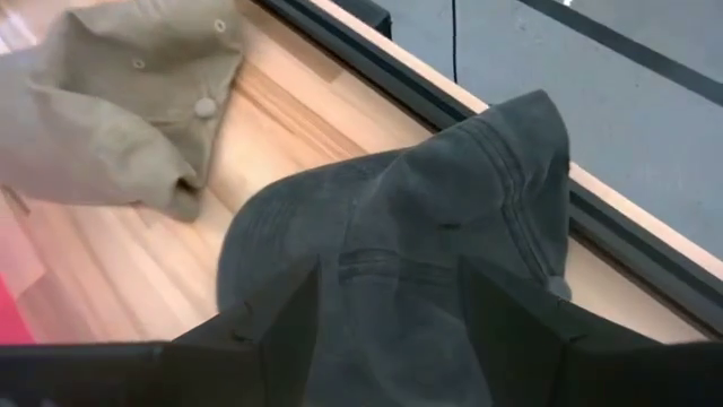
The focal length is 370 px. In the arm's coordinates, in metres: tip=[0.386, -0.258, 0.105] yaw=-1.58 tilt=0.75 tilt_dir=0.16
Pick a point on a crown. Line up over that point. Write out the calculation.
Crown: pixel (390, 296)
Spot straight below the gripper: (403, 297)
Gap right in the picture ≈ -0.006 m
Gap up in the picture ≈ 0.001 m
Picture right, in the arm's axes = (cos(yaw), sin(yaw)) = (cos(-1.58), sin(-1.58)) = (-0.009, -1.000)
Picture up, in the arm's axes = (-sin(yaw), cos(yaw)) = (1.000, -0.009)
Move = gap right × picture right + gap up × picture up = -0.006 × (-0.009, -1.000) + 0.001 × (1.000, -0.009) = (0.001, 0.006) m
Goal = tip + move = (0.386, -0.258) + (0.001, 0.006) = (0.387, -0.252) m
Distance to move = √(0.001² + 0.006²) = 0.006 m
Lined up before the move (within 0.02 m)? 0.006 < 0.02, so yes
